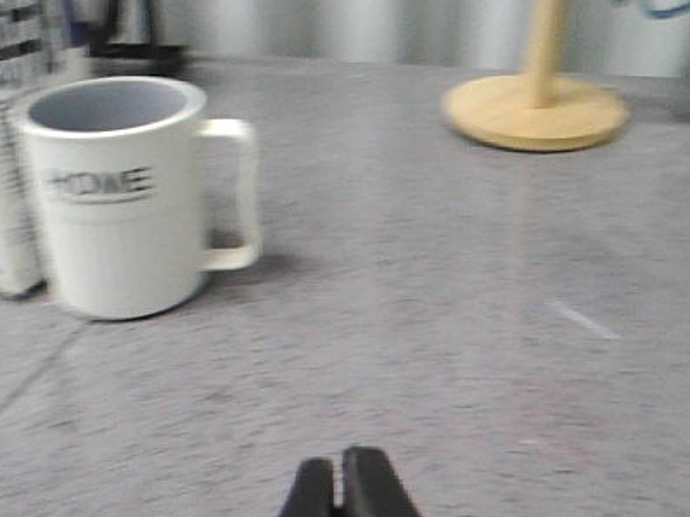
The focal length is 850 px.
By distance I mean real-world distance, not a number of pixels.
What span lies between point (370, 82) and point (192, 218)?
0.371m

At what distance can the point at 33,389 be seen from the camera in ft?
1.204

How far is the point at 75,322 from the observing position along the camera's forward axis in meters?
0.414

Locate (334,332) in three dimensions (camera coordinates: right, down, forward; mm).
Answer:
(-5, 35, 403)

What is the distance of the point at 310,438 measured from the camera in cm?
33.6

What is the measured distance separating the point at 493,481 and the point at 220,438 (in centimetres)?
10.8

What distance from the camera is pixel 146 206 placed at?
38.5 centimetres

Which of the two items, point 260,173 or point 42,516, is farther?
point 260,173

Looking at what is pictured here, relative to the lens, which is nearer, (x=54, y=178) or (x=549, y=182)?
(x=54, y=178)

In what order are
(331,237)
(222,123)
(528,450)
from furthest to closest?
(331,237) → (222,123) → (528,450)

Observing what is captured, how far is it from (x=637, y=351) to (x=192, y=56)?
575 mm

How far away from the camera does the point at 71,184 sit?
14.62 inches

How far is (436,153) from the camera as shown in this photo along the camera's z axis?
59.9 cm

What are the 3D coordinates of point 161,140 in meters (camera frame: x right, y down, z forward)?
(-0.081, -0.052, 0.375)

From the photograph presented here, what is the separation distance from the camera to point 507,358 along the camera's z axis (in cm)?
38.2

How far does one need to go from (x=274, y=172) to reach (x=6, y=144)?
0.209 meters

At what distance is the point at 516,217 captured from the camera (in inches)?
20.04

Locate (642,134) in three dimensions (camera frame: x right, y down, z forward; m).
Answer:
(0.213, -0.089, 0.621)

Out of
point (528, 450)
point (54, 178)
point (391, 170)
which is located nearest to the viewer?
point (528, 450)

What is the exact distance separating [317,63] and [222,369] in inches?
18.85

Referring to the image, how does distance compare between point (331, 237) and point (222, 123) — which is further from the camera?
point (331, 237)

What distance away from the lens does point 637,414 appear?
1.139 ft

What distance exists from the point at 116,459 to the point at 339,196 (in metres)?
0.256
